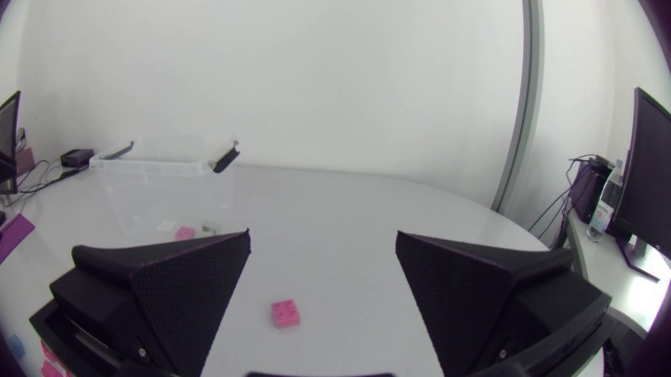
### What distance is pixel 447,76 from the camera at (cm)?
65.6

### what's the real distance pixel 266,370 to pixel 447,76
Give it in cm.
84.9

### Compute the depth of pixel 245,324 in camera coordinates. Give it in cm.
25.8

